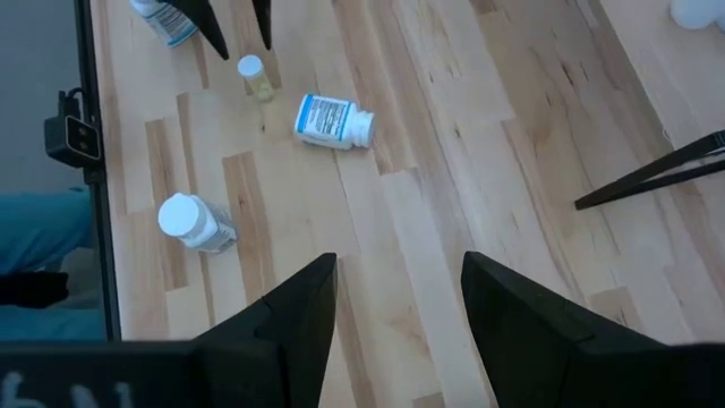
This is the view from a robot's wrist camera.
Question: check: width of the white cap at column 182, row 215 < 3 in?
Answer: yep

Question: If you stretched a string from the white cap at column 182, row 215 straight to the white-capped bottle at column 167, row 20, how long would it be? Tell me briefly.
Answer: Roughly 10.6 in.

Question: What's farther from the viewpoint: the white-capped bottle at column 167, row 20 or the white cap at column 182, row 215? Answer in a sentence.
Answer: The white-capped bottle is the more distant one.

